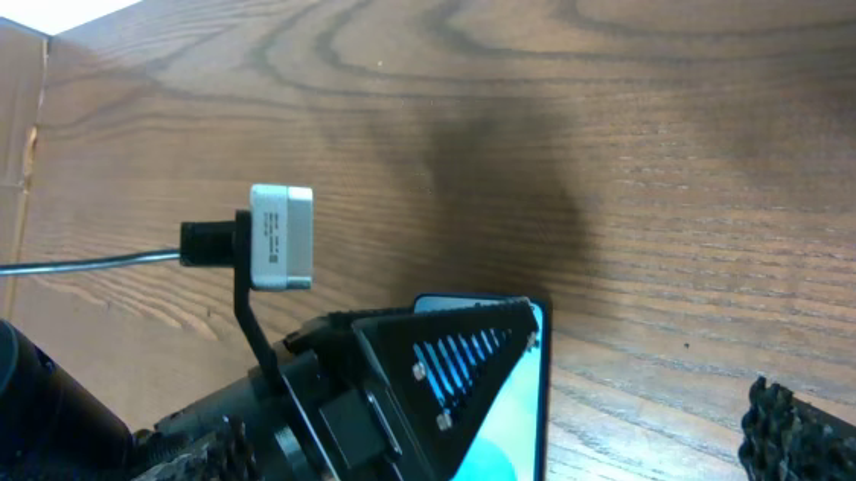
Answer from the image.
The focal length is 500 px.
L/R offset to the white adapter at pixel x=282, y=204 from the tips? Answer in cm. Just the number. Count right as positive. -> -8.1
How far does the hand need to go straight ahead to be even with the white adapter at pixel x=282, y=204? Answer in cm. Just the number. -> 11.9
